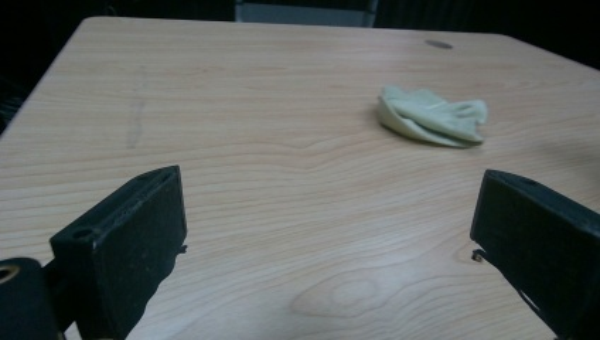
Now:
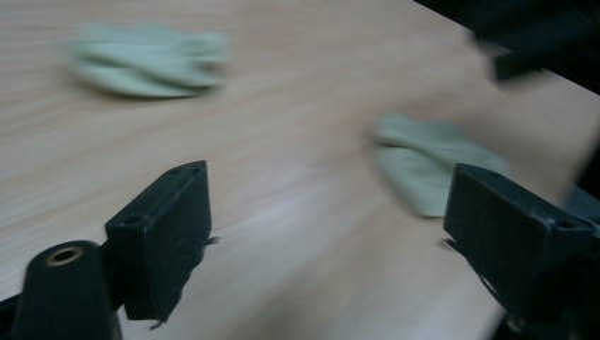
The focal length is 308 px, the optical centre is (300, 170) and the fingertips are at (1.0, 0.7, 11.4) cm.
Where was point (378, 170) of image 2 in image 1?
out of view
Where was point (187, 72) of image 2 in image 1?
[455, 128]
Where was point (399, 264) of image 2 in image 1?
out of view
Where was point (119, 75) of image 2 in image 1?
[407, 123]
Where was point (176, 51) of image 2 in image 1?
[446, 111]
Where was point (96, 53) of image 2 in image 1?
[391, 106]
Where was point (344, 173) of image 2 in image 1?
out of view
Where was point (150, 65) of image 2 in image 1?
[427, 119]
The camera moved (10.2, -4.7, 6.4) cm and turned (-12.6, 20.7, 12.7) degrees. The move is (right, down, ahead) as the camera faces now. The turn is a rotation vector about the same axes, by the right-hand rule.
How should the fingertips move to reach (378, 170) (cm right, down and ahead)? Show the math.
Same point in image 1: out of view, so can't triangulate
Estimated depth ≈ 20.9 cm
Right of the camera = (x - centre x) · depth / focal length = (378 - 300) · 20.9 / 308 = 5.3 cm
Down from the camera = (y - centre y) · depth / focal length = (170 - 170) · 20.9 / 308 = 0.0 cm
From the fingertips = (right, down, depth) - fingertips = (5.3, 0.0, 20.9) - (1.0, 0.7, 11.4) = (4.3, -0.7, 9.5) cm
Is that point where the fingertips would close? no
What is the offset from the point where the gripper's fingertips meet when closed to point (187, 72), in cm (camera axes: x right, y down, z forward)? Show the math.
Same point in image 1: (455, 128)
Lens distortion: small
Corrected for the turn = (455, 128) rotated by (12.6, -20.7, -12.7) degrees = (319, 43)
Parallax in x = 319 - 187 = 132 px
Pixels from centre = 319 - 300 = 19 px
Depth = (focal length · move right - pixels from centre · move ahead) / parallax = (308 · 10.2 - 19 · 6.4) / 132 = (3141.6 - 121.6) / 132 = 3020 / 132 = 22.9 cm
Right of the camera = (x - centre x) · depth / focal length = (187 - 300) · 22.9 / 308 = -8.4 cm
Down from the camera = (y - centre y) · depth / focal length = (72 - 170) · 22.9 / 308 = -7.3 cm
From the fingertips = (right, down, depth) - fingertips = (-8.4, -7.3, 22.9) - (1.0, 0.7, 11.4) = (-9.4, -8.0, 11.5) cm
Is that point where the fingertips would close? no
